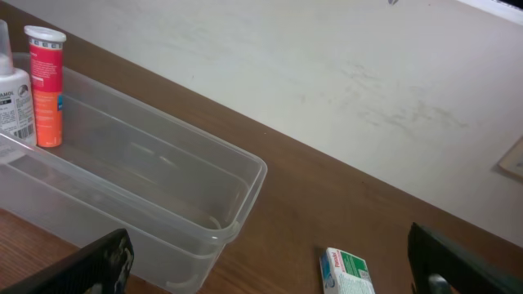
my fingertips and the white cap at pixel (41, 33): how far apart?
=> Approx. 32.1 cm
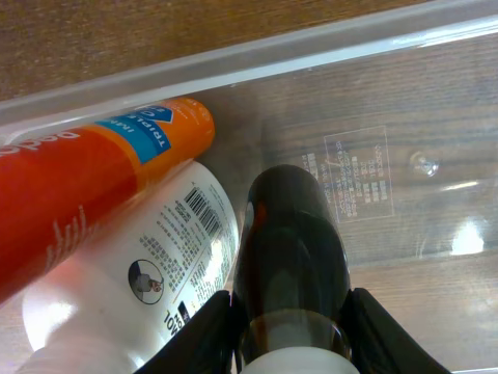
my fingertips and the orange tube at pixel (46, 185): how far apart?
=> Approx. 6.6 cm
